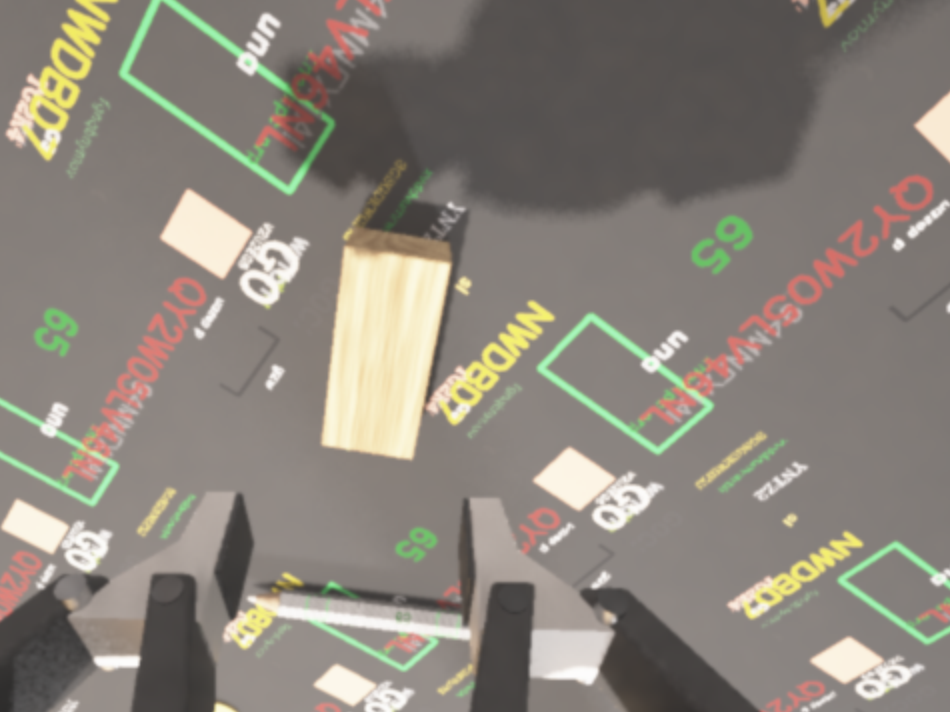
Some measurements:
Query: how far till the fingertips are even with the block
Result: 7.0 cm
Query: How far across, left or right, is the spot at (597, 457) from the jaws?
Result: right 7.6 cm
Query: What side-to-side motion aligns the claw with the spot at (393, 617)?
Result: right 0.4 cm
Query: Determine the axial distance between the fingertips and the pencil.
Result: 5.6 cm
